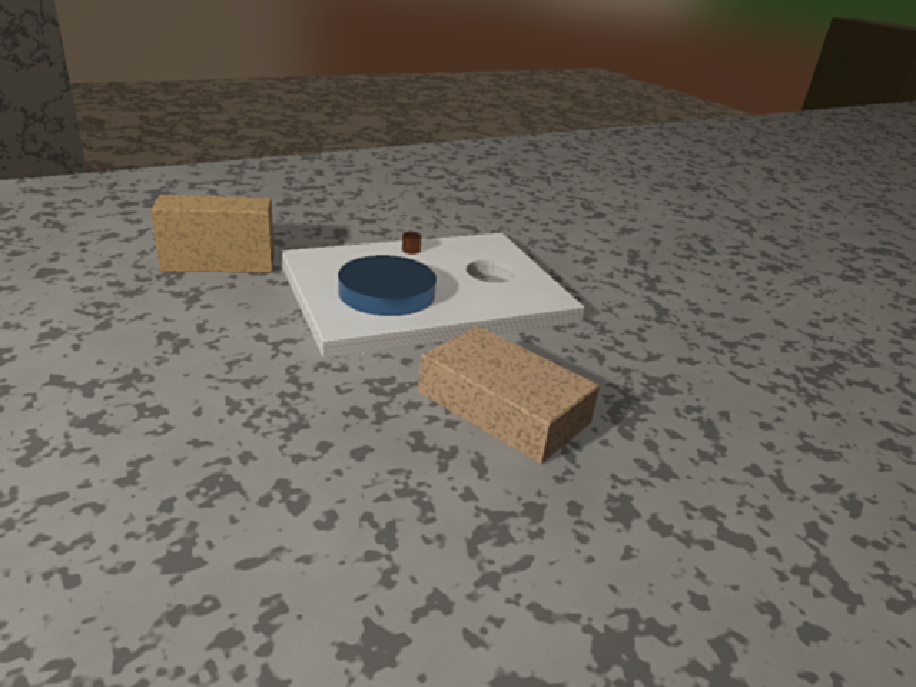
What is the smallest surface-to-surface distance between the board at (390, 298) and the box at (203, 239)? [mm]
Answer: 5
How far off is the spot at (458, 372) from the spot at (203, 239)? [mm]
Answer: 190
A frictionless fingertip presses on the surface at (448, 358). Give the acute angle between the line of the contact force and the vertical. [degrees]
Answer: 1
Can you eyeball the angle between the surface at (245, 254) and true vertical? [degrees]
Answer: 0
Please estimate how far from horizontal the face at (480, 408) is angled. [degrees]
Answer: 90
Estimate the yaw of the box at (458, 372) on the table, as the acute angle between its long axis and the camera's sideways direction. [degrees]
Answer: 40
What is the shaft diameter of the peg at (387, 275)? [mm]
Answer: 54
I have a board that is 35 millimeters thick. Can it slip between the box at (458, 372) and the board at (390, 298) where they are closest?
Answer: no
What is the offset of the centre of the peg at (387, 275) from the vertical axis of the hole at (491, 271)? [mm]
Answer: 72
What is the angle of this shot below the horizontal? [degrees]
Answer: 31
